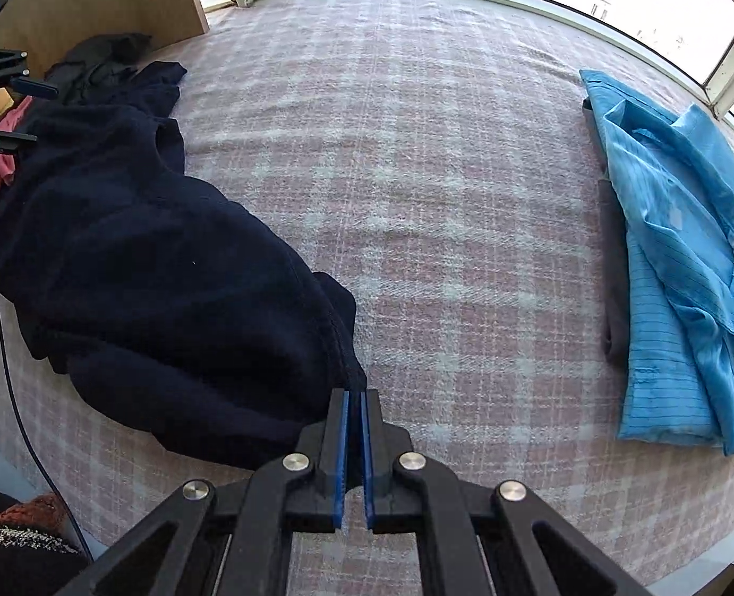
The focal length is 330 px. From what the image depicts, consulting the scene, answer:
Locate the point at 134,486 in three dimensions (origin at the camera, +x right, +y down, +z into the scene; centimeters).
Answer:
(-14.6, 11.8, 14.0)

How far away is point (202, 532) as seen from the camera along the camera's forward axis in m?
0.047

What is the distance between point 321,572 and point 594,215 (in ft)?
0.892

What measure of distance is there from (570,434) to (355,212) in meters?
0.172

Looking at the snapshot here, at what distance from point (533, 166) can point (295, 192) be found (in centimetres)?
15.5

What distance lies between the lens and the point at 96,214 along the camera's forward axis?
0.137 meters

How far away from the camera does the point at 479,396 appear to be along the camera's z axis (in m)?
0.147

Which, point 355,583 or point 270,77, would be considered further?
point 270,77

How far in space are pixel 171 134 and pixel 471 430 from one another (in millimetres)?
280

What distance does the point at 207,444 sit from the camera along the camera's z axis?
0.122 meters

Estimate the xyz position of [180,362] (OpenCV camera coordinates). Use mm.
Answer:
(-84, 29, 128)

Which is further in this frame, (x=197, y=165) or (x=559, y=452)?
(x=197, y=165)

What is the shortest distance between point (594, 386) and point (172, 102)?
0.386m

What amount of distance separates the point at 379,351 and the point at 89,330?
15.3 cm

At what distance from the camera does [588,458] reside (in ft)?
0.439

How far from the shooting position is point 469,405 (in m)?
0.146

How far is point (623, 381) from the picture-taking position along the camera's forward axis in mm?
144

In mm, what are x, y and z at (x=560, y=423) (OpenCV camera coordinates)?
(103, 65, 141)

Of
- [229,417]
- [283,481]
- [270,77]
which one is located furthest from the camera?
[270,77]

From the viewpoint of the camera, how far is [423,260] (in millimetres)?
167

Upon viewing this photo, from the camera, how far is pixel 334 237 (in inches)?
6.94

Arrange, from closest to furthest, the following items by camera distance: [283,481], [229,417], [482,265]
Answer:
[283,481]
[229,417]
[482,265]

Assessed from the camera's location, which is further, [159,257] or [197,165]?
[197,165]
